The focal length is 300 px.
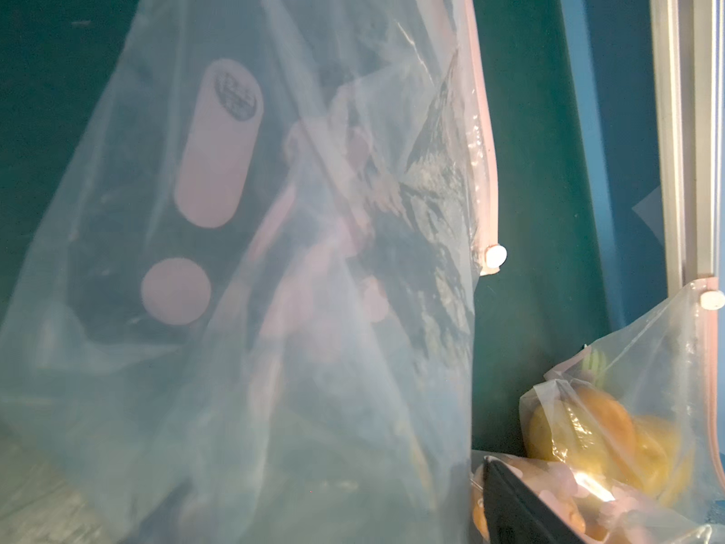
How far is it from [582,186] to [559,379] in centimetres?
16.9

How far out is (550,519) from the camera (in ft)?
0.22

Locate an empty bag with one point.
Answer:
(274,353)

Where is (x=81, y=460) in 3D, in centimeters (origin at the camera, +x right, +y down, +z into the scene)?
(-10.1, 6.3, 10.2)

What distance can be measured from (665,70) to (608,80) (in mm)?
38

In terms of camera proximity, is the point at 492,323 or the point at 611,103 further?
the point at 611,103

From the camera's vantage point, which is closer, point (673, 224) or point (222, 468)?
point (222, 468)

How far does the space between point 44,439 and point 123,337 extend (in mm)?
39

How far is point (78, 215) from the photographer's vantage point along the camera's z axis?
100 millimetres

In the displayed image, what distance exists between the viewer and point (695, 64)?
0.735 ft

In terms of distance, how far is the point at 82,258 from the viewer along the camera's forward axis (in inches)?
3.99

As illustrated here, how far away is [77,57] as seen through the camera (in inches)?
3.89

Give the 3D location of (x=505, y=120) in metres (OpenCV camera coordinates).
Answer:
(0.099, -0.098, 0.221)

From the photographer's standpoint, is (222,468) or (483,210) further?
(483,210)

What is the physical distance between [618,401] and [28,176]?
389 mm

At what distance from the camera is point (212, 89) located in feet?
0.39

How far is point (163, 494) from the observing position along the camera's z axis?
114mm

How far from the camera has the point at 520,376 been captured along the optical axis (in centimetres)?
26.1
